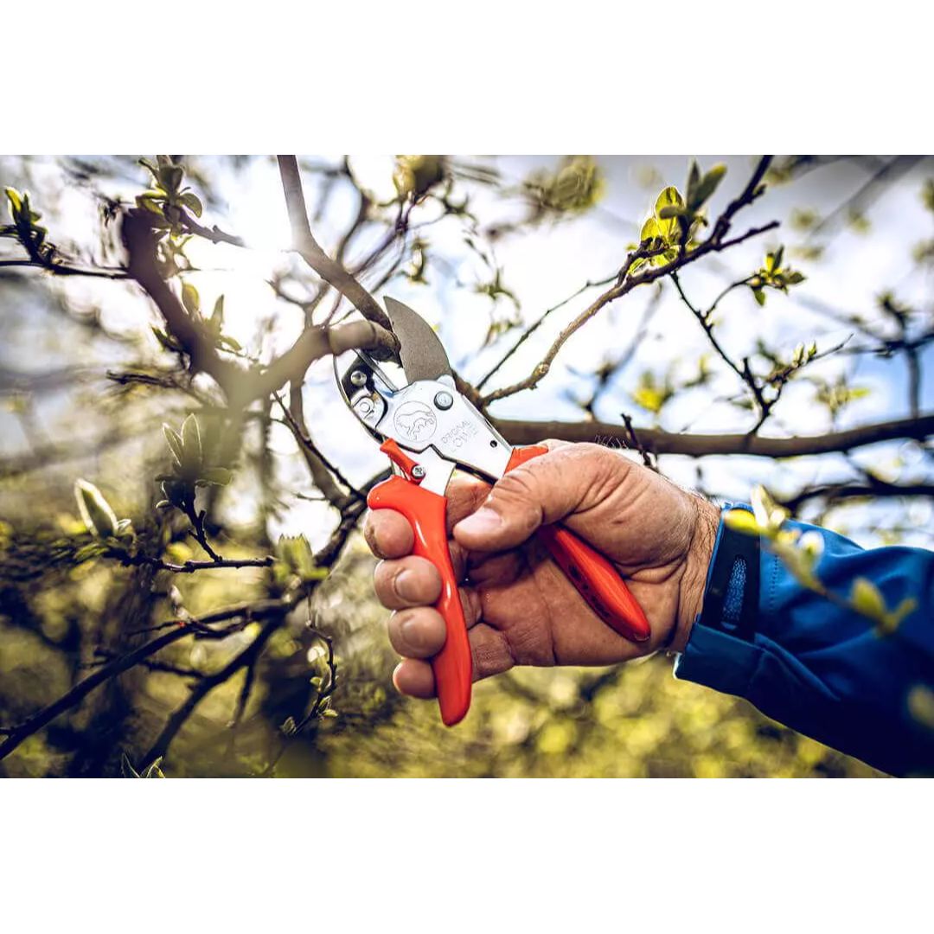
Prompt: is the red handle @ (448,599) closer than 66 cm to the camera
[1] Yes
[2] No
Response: 1

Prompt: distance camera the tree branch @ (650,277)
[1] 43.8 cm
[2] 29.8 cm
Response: 1

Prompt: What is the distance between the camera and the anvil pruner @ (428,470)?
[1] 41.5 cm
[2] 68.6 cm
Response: 1

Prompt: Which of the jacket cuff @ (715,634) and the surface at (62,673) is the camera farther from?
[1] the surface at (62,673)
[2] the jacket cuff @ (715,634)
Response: 1

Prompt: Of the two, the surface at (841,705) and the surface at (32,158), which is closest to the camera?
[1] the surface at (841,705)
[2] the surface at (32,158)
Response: 1

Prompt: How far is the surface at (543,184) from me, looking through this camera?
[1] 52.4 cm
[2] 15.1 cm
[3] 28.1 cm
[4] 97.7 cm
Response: 1

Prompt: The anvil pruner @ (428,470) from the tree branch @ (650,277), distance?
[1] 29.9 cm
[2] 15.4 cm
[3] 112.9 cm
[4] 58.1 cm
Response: 2

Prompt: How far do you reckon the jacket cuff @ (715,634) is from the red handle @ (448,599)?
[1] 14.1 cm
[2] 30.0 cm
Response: 1

